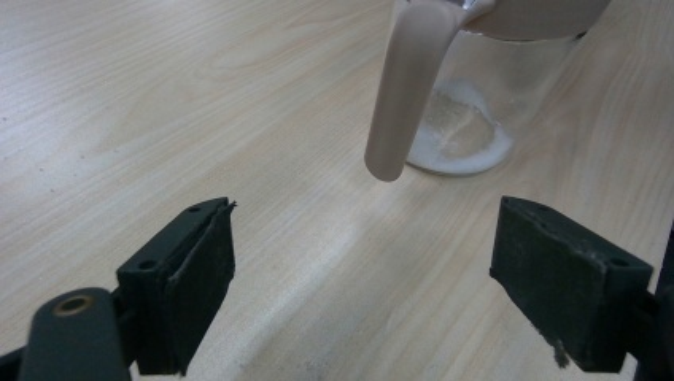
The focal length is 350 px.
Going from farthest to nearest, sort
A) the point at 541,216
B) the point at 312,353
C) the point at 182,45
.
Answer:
the point at 182,45, the point at 312,353, the point at 541,216

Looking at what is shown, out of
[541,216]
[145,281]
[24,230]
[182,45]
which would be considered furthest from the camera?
[182,45]

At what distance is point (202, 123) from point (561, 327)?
7.08 inches

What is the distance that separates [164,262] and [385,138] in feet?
0.29

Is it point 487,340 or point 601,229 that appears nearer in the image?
point 487,340

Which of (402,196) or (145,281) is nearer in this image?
(145,281)

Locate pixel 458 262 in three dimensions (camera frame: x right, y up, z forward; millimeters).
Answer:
(53, -31, 147)

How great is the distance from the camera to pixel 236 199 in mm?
160

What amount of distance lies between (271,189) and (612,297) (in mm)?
133

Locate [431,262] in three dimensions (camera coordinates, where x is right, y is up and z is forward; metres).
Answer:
(0.041, -0.031, 0.146)

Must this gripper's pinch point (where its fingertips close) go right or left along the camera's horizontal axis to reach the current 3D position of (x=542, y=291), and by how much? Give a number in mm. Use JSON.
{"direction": "right", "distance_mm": 36}

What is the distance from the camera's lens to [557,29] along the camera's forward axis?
111 millimetres

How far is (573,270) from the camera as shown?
0.07 m

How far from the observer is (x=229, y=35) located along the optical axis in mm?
244

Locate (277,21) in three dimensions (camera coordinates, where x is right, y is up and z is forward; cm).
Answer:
(-4.4, 12.9, 26.2)

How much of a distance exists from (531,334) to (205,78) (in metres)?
0.21

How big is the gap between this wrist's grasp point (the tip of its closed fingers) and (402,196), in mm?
59

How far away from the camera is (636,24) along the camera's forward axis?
0.973 ft

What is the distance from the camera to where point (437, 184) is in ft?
0.57

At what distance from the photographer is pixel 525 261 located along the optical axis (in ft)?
0.27

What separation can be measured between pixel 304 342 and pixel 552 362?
0.09 metres

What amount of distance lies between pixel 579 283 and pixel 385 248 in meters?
0.09

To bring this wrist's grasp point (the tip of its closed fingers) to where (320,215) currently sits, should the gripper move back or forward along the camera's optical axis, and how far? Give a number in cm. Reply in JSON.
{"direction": "forward", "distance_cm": 4.6}

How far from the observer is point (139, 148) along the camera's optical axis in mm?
174

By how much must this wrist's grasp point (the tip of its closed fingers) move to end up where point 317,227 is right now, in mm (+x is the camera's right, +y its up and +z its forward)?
(-19, -10, 41)

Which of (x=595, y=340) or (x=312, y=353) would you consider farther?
(x=312, y=353)

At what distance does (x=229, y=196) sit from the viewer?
161 mm
